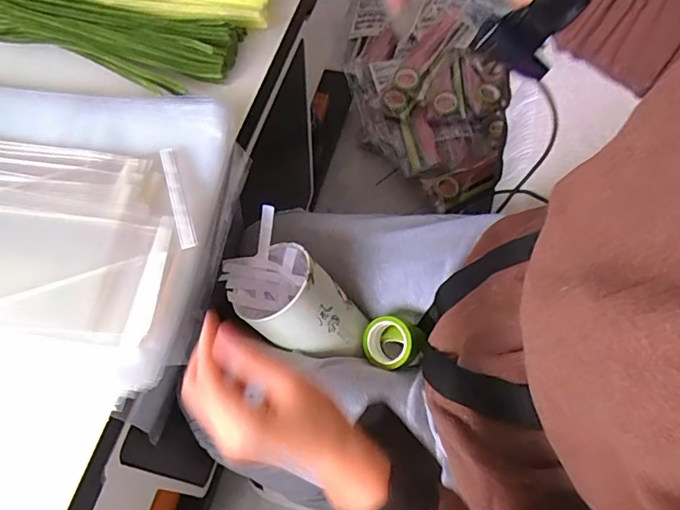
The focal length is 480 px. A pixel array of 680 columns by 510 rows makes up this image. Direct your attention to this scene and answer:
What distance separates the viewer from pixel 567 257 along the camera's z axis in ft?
1.063

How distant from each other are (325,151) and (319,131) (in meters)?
0.052

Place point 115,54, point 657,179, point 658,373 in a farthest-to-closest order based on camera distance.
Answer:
point 115,54
point 657,179
point 658,373

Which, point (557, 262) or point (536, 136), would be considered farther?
point (536, 136)

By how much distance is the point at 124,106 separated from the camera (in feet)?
1.751

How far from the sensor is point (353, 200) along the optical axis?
3.824 ft

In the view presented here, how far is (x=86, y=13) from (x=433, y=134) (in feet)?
2.680

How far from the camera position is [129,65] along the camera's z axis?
1.852ft

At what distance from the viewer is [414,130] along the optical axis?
3.916 ft

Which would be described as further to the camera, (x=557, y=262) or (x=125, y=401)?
(x=125, y=401)

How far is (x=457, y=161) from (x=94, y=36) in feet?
2.758

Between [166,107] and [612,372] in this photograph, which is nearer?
[612,372]

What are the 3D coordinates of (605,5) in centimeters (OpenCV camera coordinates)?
(21.2, -19.8, 43.4)

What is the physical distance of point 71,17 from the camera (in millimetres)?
576

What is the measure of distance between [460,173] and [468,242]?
627mm

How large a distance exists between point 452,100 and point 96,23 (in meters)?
0.866

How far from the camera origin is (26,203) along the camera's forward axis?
0.448 m

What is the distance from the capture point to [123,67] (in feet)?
1.858

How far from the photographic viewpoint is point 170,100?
1.710 ft

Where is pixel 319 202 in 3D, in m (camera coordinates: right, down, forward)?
(-0.052, -0.118, 1.138)

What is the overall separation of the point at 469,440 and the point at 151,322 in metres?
0.288

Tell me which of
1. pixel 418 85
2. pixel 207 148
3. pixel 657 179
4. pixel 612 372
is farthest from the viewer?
pixel 418 85

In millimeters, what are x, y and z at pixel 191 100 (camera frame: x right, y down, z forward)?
(-158, -161, 514)
